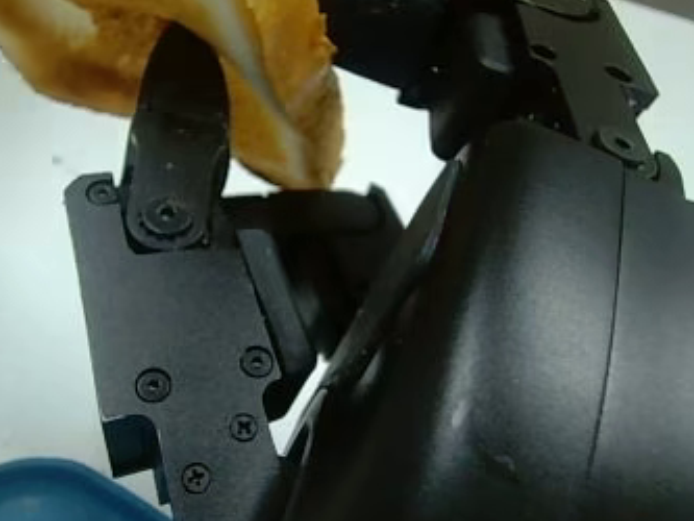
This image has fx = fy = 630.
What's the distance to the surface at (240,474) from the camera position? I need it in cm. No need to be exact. 7cm or so.
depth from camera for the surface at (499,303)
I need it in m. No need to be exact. Roughly 0.06m from the viewpoint.
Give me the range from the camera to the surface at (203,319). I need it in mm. Maybe 75mm.
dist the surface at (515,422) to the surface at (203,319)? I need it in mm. roughly 38mm
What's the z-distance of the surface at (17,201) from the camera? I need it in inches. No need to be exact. I'd estimate 10in.
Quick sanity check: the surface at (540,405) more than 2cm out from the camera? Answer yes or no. yes
